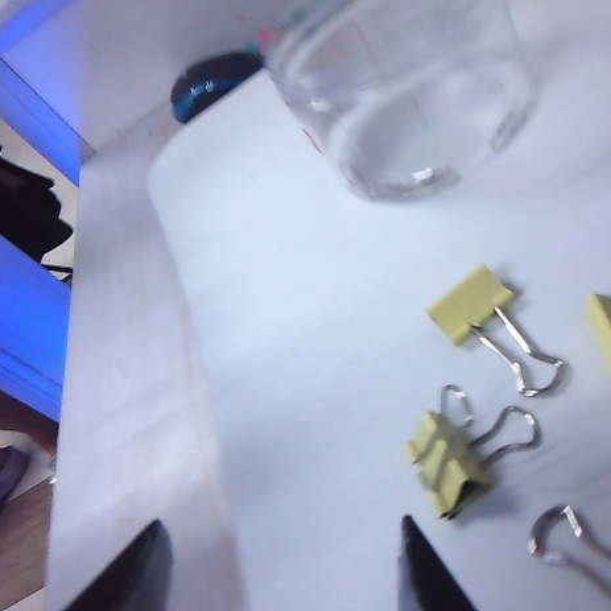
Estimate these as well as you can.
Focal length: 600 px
Moving the yellow clip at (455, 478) the least distance sideways to touch a side border, which border, left or right, would it touch?
right
Would the yellow clip get closer to the centre if the camera's view shifted right?
yes
